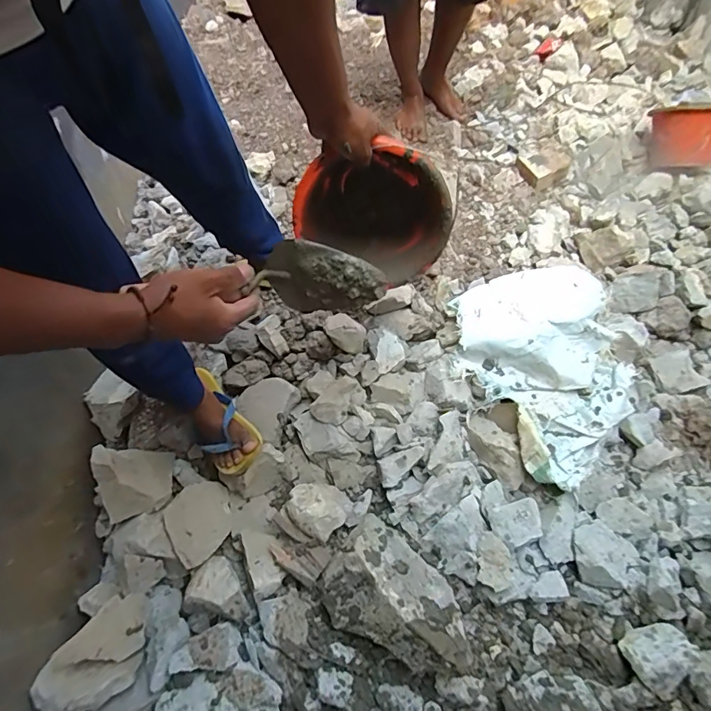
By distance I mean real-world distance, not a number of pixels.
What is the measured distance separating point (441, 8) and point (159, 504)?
1512 millimetres

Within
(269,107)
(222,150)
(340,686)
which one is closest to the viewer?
(222,150)

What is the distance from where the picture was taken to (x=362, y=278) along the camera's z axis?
0.491m

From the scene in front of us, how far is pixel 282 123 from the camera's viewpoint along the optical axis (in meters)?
1.472

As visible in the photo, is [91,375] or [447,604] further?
[91,375]

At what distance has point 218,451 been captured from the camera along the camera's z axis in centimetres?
96.4

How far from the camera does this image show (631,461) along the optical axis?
1.047 m

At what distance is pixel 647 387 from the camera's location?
1.035 m

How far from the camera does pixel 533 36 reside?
189.8 cm

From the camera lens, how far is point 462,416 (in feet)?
3.513

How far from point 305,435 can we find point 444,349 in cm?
39.9

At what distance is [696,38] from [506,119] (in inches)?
44.51

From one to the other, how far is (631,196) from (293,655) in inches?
61.41

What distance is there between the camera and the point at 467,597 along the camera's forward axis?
0.944 meters

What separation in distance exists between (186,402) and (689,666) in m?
1.030

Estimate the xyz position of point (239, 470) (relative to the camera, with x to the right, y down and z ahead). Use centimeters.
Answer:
(-24.7, 24.4, 94.7)

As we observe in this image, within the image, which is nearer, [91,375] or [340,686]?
[340,686]

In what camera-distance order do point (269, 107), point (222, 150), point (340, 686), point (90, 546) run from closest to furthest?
point (222, 150), point (340, 686), point (90, 546), point (269, 107)

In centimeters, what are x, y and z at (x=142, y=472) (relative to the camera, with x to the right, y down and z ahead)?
(-45.3, 24.9, 94.9)

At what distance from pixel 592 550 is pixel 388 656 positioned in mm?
465

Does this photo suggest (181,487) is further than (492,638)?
Yes

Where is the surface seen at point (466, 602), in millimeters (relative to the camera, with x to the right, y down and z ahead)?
(233, 519, 939)

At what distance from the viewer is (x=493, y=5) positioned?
1.958 m
